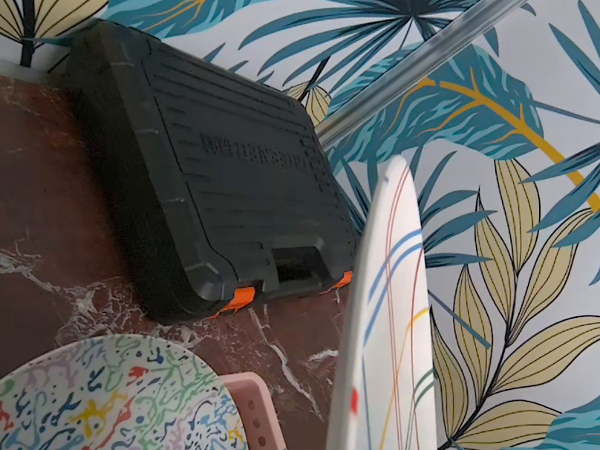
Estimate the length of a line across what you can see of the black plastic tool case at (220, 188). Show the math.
Physical size: about 27.2 cm
Endpoints: (171, 46), (259, 300)
Size in the image = sqrt((259 - 171)^2 + (300 - 46)^2) = 269 px
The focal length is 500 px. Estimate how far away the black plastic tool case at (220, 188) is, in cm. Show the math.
Depth = focal length * physical size / size in the image = 500 * 27.2 / 269 = 50.6 cm
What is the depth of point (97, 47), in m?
0.462
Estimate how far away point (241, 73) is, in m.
0.672
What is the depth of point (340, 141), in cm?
92.7
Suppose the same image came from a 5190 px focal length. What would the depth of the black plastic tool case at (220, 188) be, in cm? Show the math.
Depth = focal length * physical size / size in the image = 5190 * 27.2 / 269 = 524.8 cm
